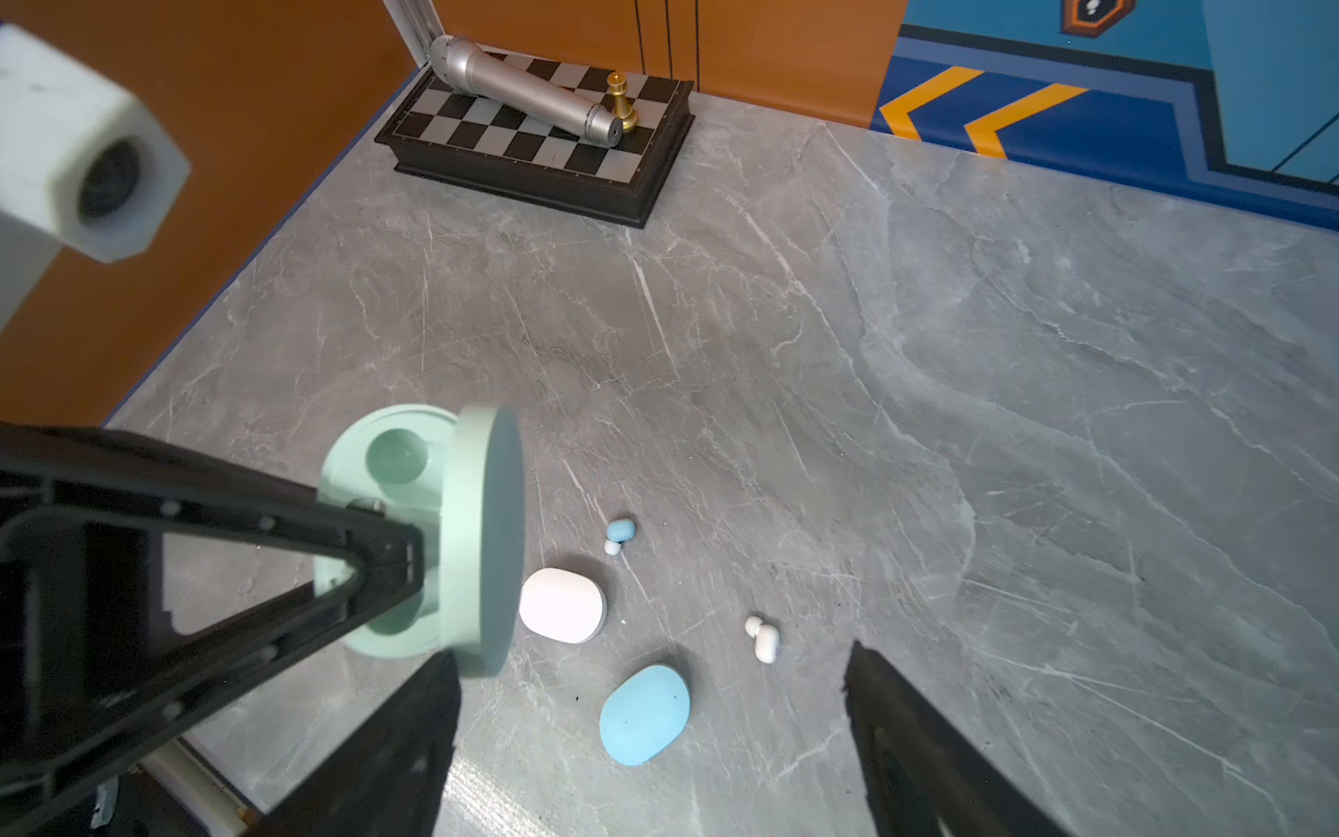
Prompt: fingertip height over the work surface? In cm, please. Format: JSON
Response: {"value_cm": 24.8}

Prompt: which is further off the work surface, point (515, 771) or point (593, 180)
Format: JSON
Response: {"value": "point (593, 180)"}

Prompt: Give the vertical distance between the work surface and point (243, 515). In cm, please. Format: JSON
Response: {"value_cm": 26.7}

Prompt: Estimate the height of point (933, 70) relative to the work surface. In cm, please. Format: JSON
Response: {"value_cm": 4.5}

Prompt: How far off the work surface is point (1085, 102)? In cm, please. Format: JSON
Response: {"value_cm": 4.0}

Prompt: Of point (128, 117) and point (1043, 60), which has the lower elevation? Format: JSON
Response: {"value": "point (1043, 60)"}

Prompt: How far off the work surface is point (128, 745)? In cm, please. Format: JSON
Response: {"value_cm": 26.5}

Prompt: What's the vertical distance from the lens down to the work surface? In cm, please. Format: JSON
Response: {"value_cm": 35.5}

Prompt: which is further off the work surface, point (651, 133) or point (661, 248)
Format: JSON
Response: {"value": "point (651, 133)"}

